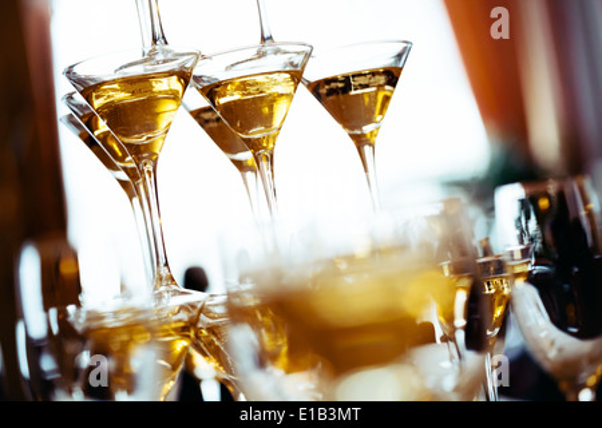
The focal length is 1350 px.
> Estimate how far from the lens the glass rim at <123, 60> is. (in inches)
Approximately 36.4 in.
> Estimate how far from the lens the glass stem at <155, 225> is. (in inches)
Approximately 37.5 in.
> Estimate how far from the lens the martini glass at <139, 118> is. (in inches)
Approximately 37.1 in.
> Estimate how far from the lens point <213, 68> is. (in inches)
Approximately 38.3 in.
